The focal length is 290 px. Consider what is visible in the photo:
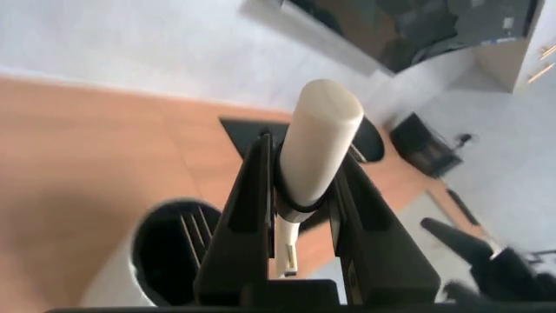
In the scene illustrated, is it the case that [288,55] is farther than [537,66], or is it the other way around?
[537,66]

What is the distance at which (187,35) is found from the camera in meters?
0.683

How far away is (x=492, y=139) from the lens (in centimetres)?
179.9

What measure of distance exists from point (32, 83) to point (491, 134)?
2.246 metres

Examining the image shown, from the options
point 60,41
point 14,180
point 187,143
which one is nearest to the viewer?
point 14,180

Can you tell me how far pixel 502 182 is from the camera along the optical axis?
1778mm

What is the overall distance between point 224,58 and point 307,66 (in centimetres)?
32.5

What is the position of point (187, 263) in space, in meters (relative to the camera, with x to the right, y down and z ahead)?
(-0.094, 0.112, 0.303)

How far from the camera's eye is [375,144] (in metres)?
1.151

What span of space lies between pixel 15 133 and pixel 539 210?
2.391 metres

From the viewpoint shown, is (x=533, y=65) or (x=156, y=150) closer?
(x=156, y=150)

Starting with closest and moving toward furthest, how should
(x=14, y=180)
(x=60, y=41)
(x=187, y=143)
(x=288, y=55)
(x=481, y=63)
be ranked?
(x=14, y=180) < (x=60, y=41) < (x=187, y=143) < (x=288, y=55) < (x=481, y=63)

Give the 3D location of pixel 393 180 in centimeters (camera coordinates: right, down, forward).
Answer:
(57.9, 10.4, 138.8)

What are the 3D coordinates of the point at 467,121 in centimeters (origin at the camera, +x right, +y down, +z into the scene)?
(128.5, -25.3, 186.8)

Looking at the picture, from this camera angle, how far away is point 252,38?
0.780 m

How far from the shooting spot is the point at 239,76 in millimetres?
869

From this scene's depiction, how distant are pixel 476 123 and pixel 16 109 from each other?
2.237 m

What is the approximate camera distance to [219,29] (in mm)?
712

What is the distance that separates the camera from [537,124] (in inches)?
65.71

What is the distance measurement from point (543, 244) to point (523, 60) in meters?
1.149

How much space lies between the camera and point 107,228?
465 mm

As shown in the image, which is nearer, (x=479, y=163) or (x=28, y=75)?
(x=28, y=75)

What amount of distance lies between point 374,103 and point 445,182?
90.9 cm
